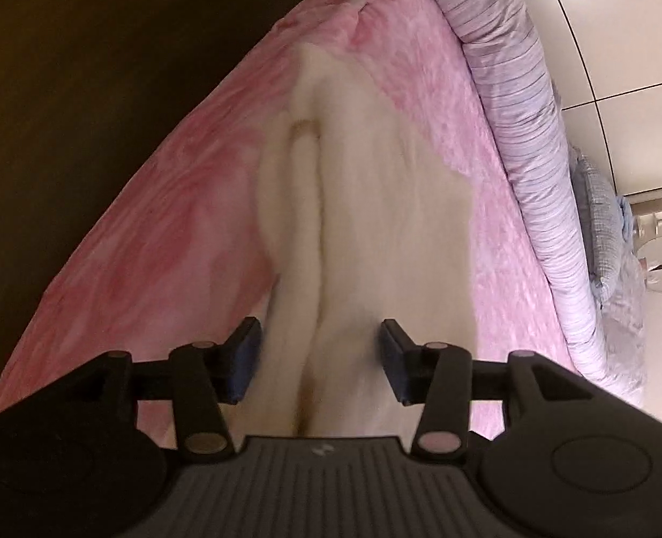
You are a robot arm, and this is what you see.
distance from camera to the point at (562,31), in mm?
Roughly 1385 millimetres.
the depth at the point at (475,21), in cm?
Depth: 48.1 centimetres.
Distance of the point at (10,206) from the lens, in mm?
About 564 millimetres from the camera.
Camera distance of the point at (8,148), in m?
About 0.556 metres from the camera.
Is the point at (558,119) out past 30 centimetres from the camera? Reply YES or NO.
YES.
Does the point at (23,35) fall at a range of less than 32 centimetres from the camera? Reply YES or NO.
NO.
